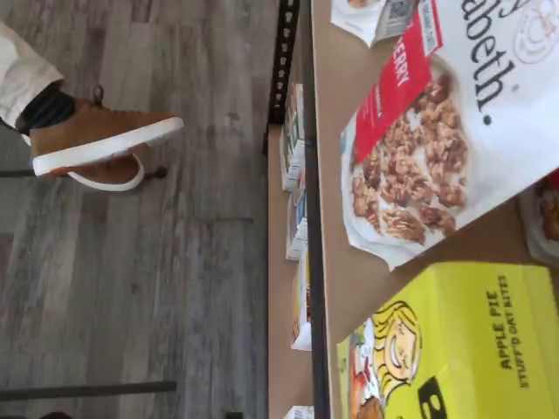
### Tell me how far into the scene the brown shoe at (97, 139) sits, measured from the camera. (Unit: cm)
106.9

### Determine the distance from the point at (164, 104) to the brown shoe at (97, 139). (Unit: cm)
27.7

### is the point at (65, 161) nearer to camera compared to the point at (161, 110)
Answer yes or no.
yes

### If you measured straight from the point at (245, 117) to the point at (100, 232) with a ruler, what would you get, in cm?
44.6

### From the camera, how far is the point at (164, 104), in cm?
130.4

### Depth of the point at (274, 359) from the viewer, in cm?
98.3

